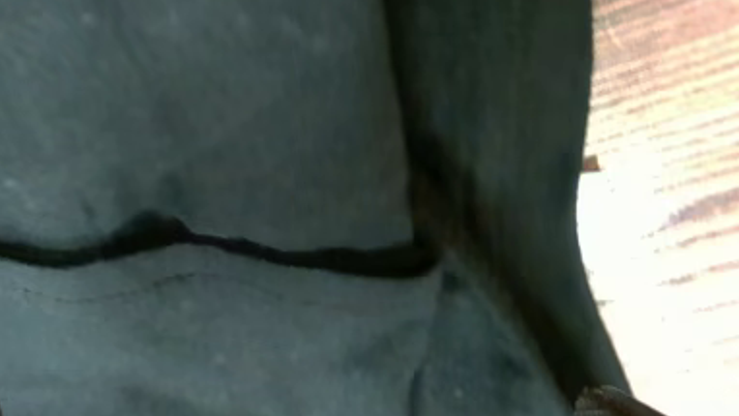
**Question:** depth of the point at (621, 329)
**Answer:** Estimated at 176 millimeters.

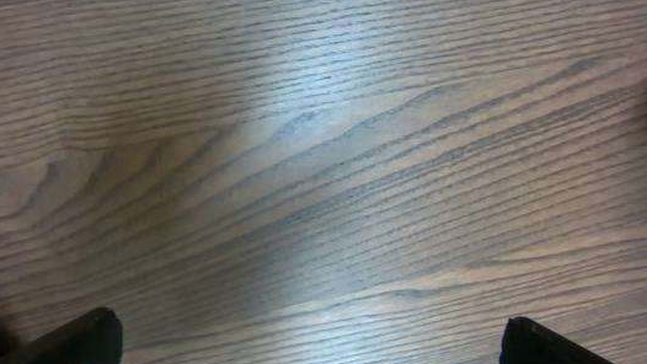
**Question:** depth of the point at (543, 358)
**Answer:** Estimated at 79 millimeters.

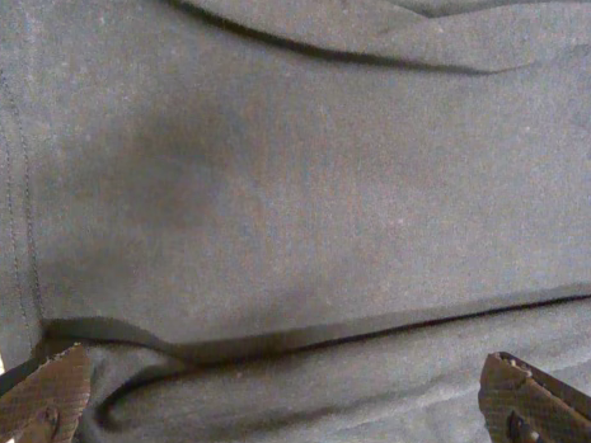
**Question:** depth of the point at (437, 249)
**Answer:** Estimated at 194 millimeters.

